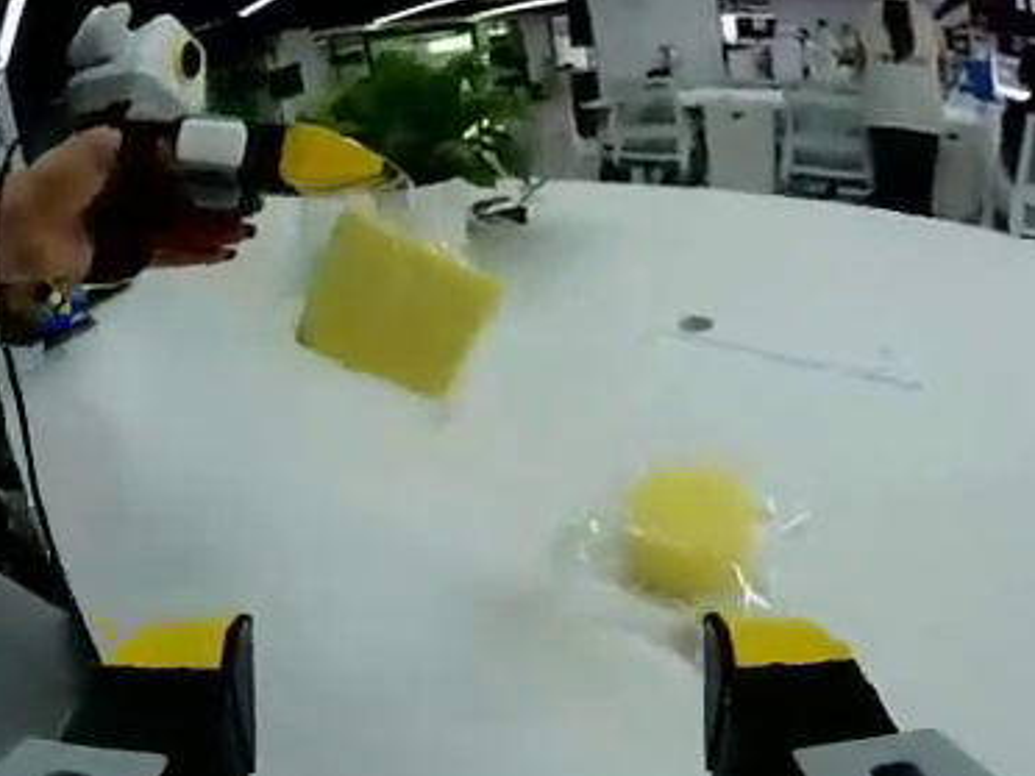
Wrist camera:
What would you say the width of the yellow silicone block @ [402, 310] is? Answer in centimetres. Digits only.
8.0
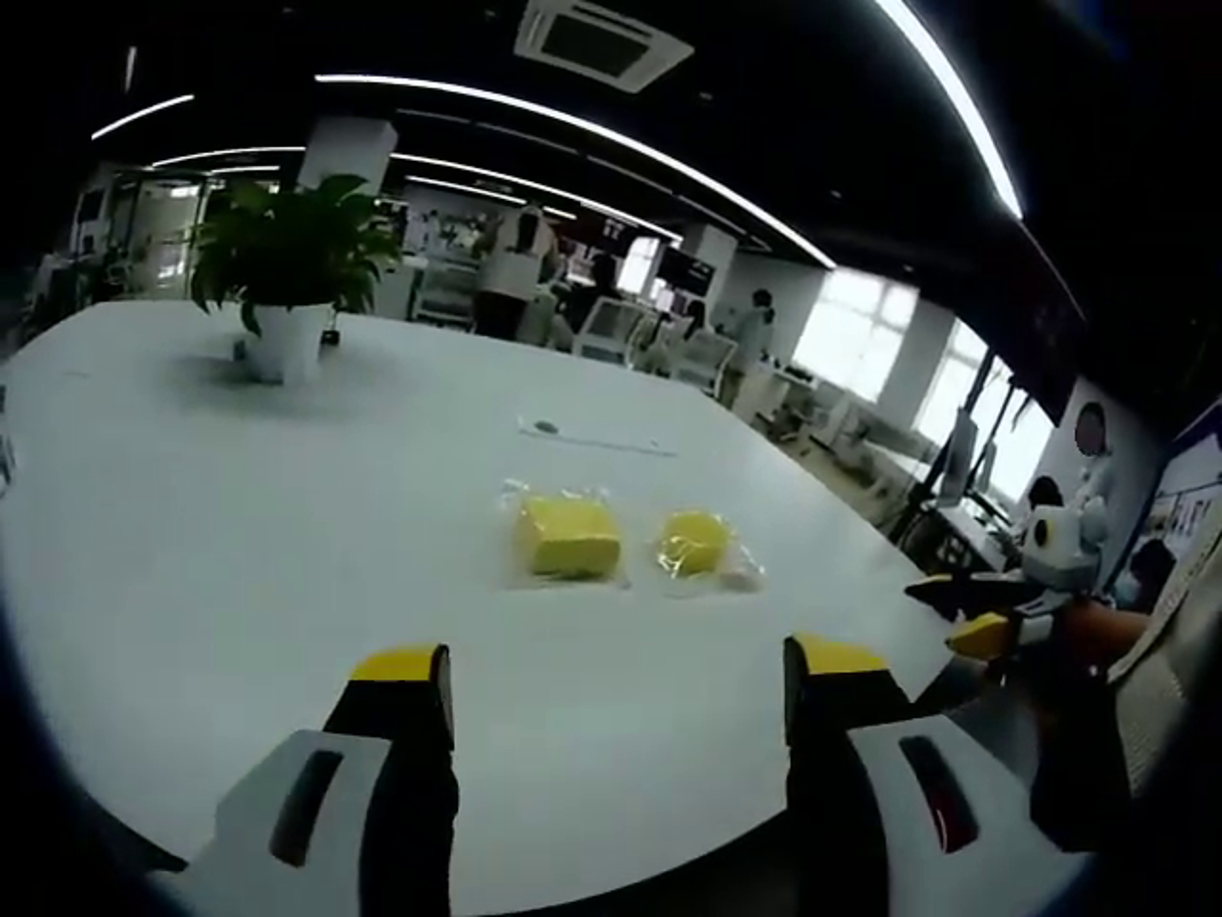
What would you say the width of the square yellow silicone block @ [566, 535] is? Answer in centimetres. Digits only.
9.8
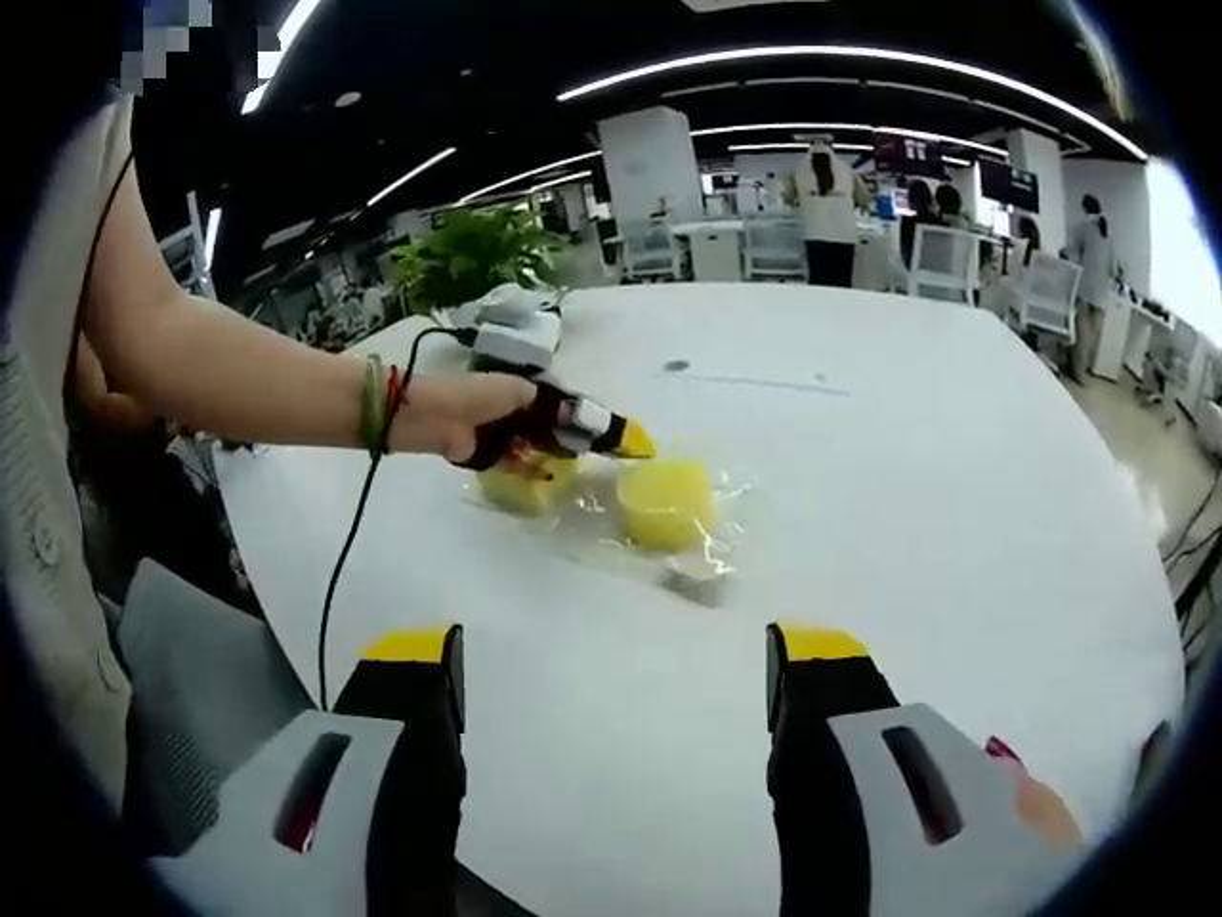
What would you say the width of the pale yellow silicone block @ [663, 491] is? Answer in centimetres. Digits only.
6.9
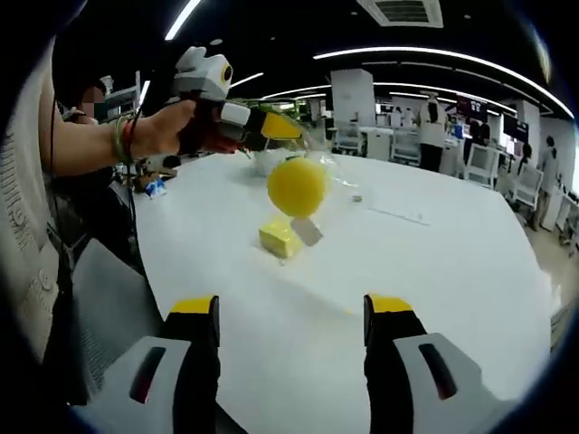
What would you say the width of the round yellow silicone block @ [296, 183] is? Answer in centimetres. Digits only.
7.3
